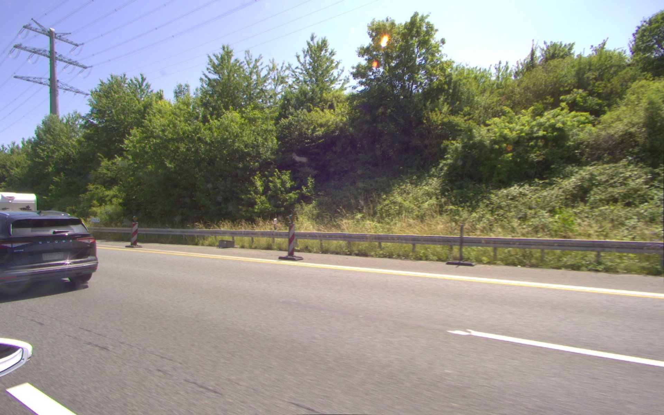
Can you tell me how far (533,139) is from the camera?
15678 millimetres

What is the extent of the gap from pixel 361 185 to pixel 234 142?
8.88 metres

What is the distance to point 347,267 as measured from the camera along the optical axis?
389 inches

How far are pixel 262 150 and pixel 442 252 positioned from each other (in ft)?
44.5

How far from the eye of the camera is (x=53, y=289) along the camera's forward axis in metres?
6.90

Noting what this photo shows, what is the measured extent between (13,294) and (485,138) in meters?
16.7

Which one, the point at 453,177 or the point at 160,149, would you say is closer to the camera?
the point at 453,177

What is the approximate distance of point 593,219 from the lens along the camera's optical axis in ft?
38.8

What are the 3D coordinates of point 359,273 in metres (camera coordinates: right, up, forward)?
(0.70, -1.50, 8.99)

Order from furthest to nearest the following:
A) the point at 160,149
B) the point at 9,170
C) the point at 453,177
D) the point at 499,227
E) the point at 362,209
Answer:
the point at 9,170 → the point at 160,149 → the point at 362,209 → the point at 453,177 → the point at 499,227

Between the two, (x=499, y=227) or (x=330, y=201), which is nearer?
(x=499, y=227)

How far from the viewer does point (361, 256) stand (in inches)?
512

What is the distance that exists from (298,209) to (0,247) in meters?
14.1

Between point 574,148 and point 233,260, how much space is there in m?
15.0

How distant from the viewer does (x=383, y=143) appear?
23.4m

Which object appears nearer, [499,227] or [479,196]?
[499,227]

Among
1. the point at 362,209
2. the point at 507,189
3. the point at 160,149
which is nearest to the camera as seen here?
the point at 507,189

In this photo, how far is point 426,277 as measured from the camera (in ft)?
27.3

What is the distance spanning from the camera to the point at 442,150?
19.9m

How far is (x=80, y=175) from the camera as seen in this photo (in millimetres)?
38633

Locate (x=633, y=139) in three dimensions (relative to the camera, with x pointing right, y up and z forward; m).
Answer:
(12.30, 2.92, 13.86)

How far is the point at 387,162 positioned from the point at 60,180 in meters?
36.7

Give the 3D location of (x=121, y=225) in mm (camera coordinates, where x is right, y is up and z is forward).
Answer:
(-14650, -777, 23584)
